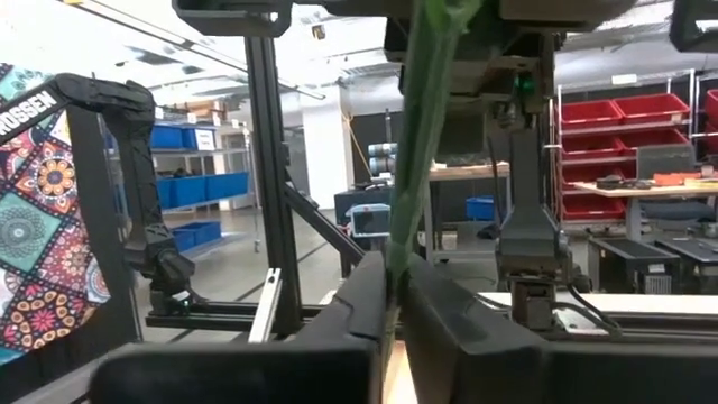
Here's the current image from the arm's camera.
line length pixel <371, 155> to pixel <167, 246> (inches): 80
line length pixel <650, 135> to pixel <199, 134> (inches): 178
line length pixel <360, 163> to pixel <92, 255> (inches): 125
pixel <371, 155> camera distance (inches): 102
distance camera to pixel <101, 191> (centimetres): 218
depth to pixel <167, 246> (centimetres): 64
